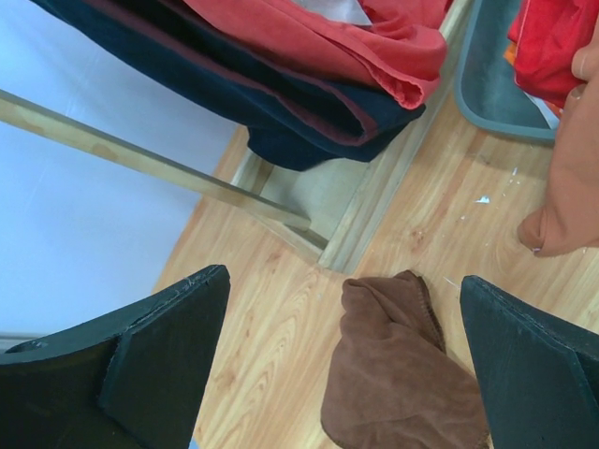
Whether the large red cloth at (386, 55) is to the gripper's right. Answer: Yep
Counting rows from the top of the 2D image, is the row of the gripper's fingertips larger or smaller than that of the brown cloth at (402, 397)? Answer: Smaller
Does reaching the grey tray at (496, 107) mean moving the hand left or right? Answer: Right
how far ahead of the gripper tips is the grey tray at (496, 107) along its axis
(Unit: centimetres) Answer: 30.3 cm
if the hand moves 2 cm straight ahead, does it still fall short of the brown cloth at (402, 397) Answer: Yep
